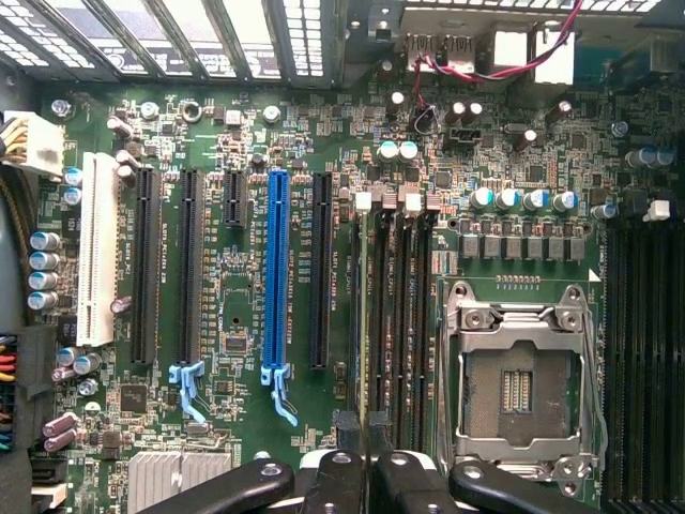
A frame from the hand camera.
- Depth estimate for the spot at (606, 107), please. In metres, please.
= 0.208
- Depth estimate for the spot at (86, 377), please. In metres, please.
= 0.198
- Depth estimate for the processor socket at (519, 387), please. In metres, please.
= 0.202
